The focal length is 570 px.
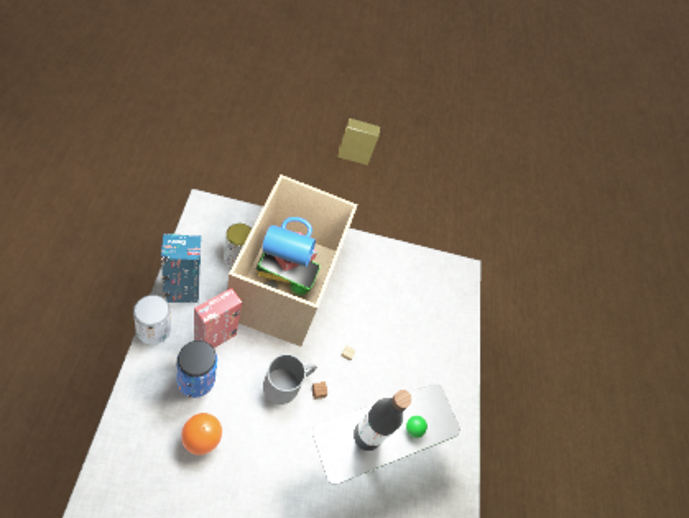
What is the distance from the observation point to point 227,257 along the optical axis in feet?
4.737

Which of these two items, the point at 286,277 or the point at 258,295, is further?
the point at 286,277

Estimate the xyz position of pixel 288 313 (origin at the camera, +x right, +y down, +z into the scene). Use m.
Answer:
(-0.124, 0.120, 1.290)

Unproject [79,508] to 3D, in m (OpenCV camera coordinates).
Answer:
(-0.504, 0.476, 1.155)

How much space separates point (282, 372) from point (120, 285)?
1.256 m

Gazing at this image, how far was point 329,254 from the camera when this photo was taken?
61.53 inches

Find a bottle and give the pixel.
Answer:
(382, 420)

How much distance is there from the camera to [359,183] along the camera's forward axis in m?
2.906

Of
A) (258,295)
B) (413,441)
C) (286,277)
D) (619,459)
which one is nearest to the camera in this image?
(413,441)

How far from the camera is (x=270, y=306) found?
4.232 ft

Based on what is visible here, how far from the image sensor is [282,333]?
4.535ft

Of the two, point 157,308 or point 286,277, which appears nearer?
point 157,308

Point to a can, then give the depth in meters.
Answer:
(152, 319), 1.255 meters

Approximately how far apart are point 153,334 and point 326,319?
410 mm

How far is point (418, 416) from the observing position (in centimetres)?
113.9

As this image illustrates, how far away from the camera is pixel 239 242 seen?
1382 mm

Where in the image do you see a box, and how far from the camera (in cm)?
(181, 267), 125.9 cm

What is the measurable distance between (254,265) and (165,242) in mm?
299

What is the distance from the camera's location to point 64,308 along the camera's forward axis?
226.9 cm

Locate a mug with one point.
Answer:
(290,242)

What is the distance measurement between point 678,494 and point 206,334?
7.369 feet
